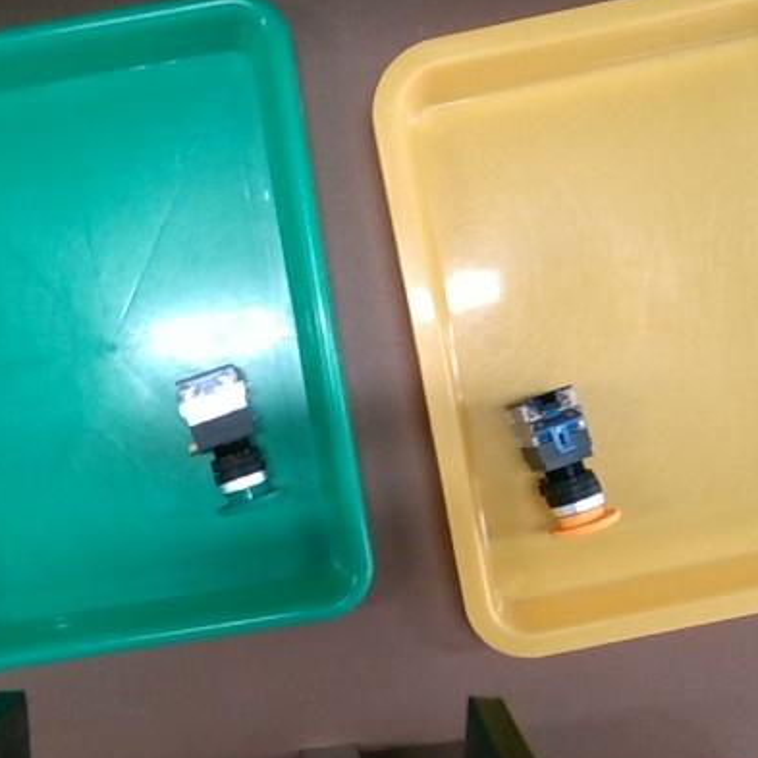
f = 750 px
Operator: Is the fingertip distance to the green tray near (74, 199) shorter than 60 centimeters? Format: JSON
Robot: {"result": true}
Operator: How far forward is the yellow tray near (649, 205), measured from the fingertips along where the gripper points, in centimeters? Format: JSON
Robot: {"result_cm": 26.7}
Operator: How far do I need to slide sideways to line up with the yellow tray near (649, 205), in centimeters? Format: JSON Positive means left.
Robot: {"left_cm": -20.5}
